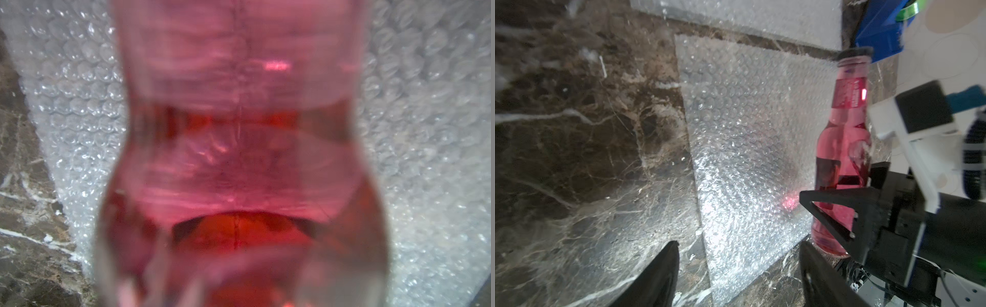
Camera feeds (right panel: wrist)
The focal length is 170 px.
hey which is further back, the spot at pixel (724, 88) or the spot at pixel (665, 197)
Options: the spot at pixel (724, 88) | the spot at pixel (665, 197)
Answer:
the spot at pixel (724, 88)
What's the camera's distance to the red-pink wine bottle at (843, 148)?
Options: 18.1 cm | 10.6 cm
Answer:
18.1 cm
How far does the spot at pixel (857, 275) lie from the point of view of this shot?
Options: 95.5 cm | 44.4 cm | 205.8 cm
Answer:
44.4 cm
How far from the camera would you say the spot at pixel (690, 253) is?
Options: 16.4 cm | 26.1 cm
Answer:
16.4 cm
